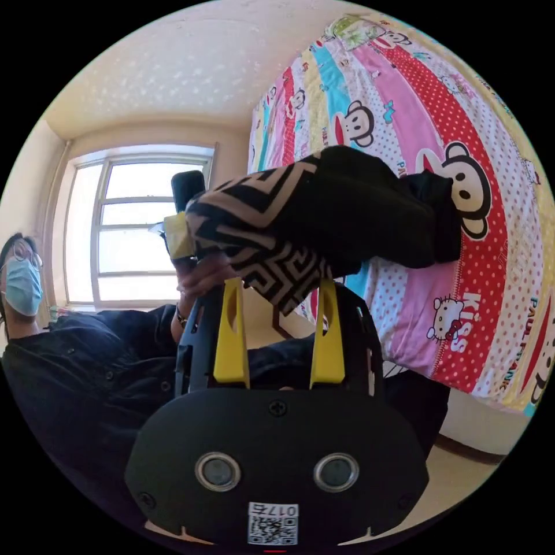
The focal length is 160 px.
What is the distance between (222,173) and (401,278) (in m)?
1.663

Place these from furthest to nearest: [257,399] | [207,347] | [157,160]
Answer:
[157,160], [207,347], [257,399]

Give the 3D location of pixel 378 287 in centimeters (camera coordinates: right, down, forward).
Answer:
(21.7, 0.7, 30.8)

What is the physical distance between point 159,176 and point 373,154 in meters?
1.929

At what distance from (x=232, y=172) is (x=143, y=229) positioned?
106.4cm

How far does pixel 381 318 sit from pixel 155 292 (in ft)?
6.046

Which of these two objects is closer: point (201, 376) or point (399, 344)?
point (201, 376)

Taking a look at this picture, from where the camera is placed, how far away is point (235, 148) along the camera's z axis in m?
1.256

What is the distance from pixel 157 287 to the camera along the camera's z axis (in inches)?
55.16

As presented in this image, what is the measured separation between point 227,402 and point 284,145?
0.874 meters

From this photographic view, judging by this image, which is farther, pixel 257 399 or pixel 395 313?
pixel 395 313

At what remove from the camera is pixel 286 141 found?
578 millimetres

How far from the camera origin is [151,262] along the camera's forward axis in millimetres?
1348

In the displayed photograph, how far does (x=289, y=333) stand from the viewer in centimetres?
193.6

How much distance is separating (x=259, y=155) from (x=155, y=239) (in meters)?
1.277

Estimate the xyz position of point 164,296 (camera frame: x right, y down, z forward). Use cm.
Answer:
(-117.5, 13.5, 144.6)

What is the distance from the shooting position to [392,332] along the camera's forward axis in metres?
0.270

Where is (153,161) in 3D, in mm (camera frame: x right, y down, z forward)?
(-1315, -1293, 1114)

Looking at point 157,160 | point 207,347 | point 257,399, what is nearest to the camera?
point 257,399

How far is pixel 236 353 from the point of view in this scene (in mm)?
68

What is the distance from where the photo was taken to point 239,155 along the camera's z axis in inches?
50.92

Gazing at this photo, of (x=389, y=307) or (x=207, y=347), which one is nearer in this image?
(x=207, y=347)

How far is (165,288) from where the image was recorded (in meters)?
1.439
